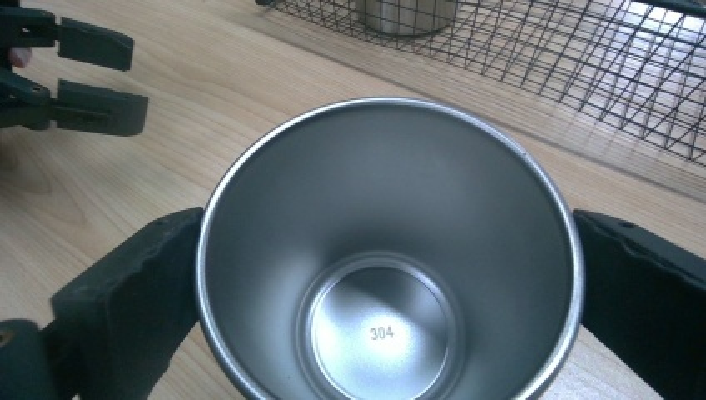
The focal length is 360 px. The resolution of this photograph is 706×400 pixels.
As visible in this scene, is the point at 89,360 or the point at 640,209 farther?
the point at 640,209

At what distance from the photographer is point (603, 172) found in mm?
207

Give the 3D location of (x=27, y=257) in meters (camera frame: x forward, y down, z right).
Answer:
(0.202, 0.033, -0.182)

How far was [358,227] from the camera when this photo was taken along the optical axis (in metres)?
0.116

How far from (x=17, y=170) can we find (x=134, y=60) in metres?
0.120

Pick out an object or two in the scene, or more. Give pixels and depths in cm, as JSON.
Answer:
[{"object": "steel cup", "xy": [387, 257], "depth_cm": 12.4}]

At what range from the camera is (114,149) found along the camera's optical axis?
0.244 meters

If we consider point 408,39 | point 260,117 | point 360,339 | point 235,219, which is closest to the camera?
point 235,219

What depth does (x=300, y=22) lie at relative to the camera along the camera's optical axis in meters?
0.311

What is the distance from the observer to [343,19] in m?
0.308

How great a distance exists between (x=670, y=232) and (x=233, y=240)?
216 millimetres

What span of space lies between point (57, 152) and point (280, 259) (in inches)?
9.34

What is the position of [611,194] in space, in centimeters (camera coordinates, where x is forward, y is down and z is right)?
(20.0, -0.3, 14.4)

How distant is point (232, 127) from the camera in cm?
24.7

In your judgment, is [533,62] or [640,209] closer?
[640,209]

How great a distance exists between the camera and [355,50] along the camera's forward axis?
0.284 metres

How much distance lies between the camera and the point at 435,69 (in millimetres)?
266

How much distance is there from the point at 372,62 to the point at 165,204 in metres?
0.176
